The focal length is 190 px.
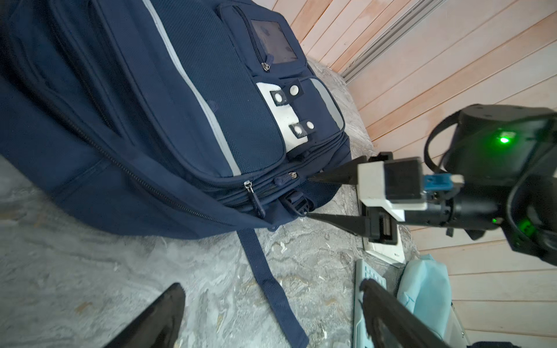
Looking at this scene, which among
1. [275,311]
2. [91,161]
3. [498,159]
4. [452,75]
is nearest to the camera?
[91,161]

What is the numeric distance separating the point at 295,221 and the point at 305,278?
7.7 centimetres

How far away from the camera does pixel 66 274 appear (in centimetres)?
14.2

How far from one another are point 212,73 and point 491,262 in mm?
827

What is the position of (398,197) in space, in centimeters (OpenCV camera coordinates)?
(9.7, 1.3, 15.1)

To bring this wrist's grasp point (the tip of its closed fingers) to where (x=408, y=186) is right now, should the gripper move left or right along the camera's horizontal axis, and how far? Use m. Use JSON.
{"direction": "right", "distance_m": 0.105}

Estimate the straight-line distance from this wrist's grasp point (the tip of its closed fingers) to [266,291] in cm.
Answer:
15.7

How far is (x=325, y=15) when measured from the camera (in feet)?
1.740

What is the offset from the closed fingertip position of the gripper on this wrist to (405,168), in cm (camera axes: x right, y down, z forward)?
(10.5, -5.9, 5.9)

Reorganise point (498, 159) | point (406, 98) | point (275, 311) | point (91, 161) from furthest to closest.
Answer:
point (406, 98) > point (275, 311) > point (498, 159) > point (91, 161)

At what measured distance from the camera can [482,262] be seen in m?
0.557

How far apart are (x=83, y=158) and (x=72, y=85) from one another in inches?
2.32

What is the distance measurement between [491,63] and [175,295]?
0.832 meters

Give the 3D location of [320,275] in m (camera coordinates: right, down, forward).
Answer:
(0.072, 0.139, 0.300)

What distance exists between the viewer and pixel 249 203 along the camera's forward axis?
22.1 cm

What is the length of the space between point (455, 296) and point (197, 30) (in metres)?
0.914

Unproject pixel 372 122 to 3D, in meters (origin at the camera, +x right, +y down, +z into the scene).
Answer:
(0.379, -0.199, 0.740)

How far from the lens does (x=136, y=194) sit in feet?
0.495

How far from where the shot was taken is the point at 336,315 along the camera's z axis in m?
0.293

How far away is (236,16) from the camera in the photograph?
304 mm

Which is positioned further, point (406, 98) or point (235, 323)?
point (406, 98)

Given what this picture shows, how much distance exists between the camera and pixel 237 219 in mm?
182

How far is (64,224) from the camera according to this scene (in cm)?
15.0

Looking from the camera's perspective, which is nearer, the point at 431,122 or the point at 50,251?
the point at 50,251

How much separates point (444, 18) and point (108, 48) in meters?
0.835

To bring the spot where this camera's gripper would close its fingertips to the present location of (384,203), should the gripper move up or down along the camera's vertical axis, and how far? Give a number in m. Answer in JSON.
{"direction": "up", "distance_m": 0.032}

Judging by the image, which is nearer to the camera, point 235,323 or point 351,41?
point 235,323
